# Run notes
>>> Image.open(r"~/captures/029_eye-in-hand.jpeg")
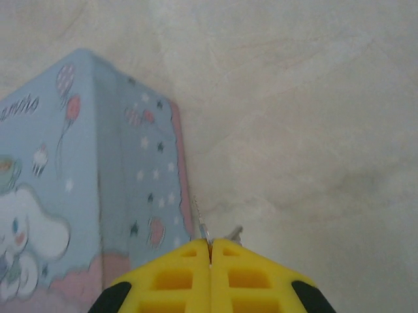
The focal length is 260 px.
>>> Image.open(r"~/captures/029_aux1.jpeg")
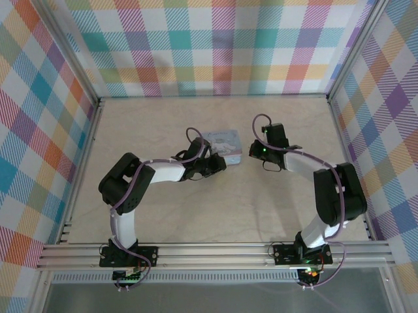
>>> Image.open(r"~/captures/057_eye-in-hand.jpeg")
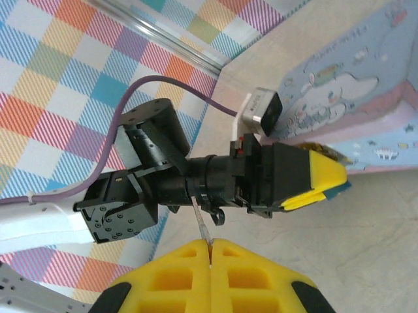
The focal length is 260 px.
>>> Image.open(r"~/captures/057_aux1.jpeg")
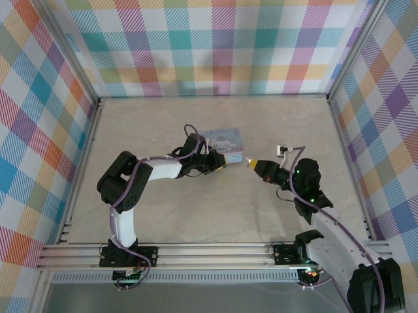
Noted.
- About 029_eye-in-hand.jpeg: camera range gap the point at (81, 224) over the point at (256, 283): 0.037 m.
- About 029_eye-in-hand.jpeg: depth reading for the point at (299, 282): 0.063 m.
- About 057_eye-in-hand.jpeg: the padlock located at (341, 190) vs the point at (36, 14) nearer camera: The padlock located at (341, 190).
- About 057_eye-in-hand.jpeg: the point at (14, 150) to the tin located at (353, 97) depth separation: 0.467 m.
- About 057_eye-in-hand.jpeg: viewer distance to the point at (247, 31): 0.719 m.
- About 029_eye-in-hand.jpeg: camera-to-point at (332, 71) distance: 0.141 m.
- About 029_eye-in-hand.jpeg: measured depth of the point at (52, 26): 0.284 m.
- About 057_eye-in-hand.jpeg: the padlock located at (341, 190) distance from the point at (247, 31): 0.621 m.
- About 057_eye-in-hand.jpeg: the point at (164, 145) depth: 0.249 m.
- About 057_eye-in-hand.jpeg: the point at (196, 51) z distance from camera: 0.884 m.
